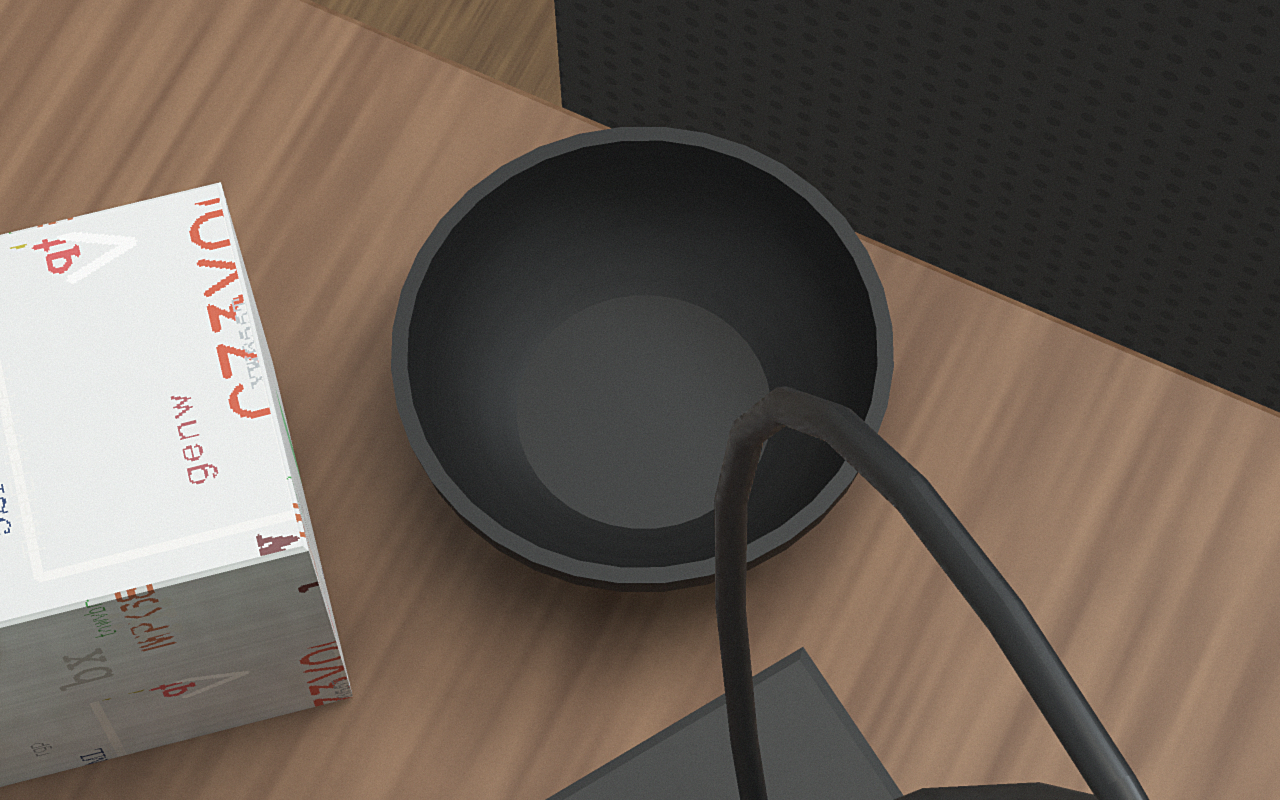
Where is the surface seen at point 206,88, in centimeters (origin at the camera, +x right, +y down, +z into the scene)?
(-8.8, -6.3, 64.4)

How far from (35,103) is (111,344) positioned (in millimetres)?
123

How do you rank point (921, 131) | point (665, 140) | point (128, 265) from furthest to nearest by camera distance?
point (921, 131) → point (665, 140) → point (128, 265)

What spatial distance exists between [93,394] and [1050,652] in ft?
0.97

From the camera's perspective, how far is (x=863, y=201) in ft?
3.78

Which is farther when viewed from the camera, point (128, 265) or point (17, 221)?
point (17, 221)

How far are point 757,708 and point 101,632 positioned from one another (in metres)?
0.12

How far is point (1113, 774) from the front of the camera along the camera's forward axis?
0.26 metres

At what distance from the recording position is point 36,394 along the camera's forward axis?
1.747 ft

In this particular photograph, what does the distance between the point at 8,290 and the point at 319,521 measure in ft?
0.30

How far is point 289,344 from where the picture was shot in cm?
62.1

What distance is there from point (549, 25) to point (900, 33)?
2.249 feet

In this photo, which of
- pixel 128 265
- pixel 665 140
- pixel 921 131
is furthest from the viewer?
pixel 921 131

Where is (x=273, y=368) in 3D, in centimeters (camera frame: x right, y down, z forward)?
(-7.1, -0.6, 61.1)

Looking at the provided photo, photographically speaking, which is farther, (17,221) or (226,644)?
(17,221)

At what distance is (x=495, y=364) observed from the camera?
0.61 meters

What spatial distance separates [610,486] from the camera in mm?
603

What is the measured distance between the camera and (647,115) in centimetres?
117.1

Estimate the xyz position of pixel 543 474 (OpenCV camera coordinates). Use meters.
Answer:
(-0.018, 0.014, 0.605)

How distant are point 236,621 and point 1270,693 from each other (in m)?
0.19

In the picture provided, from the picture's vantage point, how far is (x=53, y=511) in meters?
0.52

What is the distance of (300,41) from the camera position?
64.8cm
